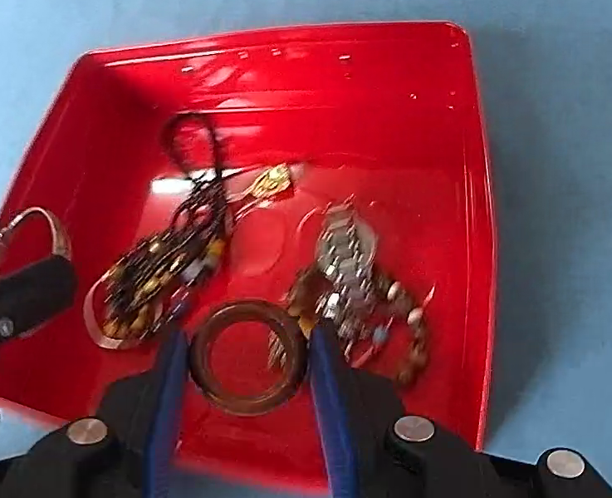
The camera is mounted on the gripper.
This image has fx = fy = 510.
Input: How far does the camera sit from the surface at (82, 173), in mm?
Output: 310
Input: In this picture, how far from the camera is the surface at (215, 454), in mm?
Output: 237
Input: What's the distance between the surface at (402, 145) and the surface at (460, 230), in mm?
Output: 67
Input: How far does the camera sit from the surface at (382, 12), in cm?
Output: 36.6
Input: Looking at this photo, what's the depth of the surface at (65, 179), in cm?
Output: 29.5
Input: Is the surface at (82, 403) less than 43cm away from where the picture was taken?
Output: yes
